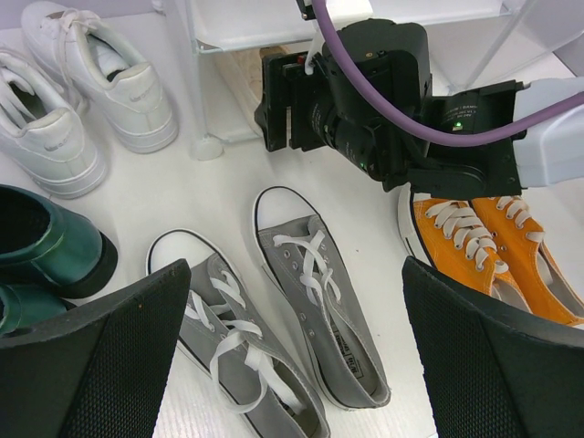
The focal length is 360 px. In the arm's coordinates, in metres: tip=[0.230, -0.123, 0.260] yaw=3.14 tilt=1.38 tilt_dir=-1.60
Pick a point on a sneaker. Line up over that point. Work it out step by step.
Sneaker: pixel (79, 50)
Going straight down, the gripper lands at: (268, 341)
Offset right in the picture ≈ -0.221 m
Offset up in the picture ≈ 0.300 m
Picture right, in the arm's axes = (cos(yaw), sin(yaw)) = (cos(3.14), sin(3.14)) = (-1.000, 0.002)
Picture up, in the arm's axes = (-sin(yaw), cos(yaw)) = (-0.002, -1.000)
Move = offset right × picture right + offset up × picture up = -0.221 × (-1.000, 0.002) + 0.300 × (-0.002, -1.000) = (0.220, -0.300) m
Goal = tip + move = (0.230, -0.123) + (0.220, -0.300) = (0.450, -0.423) m
Distance to move = √(0.220² + (-0.300)²) = 0.372 m
Already lined up (within 0.02 m)? 0.372 ≥ 0.02, so no
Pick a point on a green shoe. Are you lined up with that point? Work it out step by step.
Green shoe: pixel (53, 250)
Going straight down, the gripper lands at: (268, 341)
Offset right in the picture ≈ -0.186 m
Offset up in the picture ≈ 0.068 m
Picture right, in the arm's axes = (cos(yaw), sin(yaw)) = (cos(3.14), sin(3.14)) = (-1.000, 0.002)
Picture up, in the arm's axes = (-sin(yaw), cos(yaw)) = (-0.002, -1.000)
Move = offset right × picture right + offset up × picture up = -0.186 × (-1.000, 0.002) + 0.068 × (-0.002, -1.000) = (0.186, -0.068) m
Goal = tip + move = (0.230, -0.123) + (0.186, -0.068) = (0.416, -0.191) m
Distance to move = √(0.186² + (-0.068)²) = 0.198 m
Lined up (within 0.02 m)? 0.198 ≥ 0.02, so no
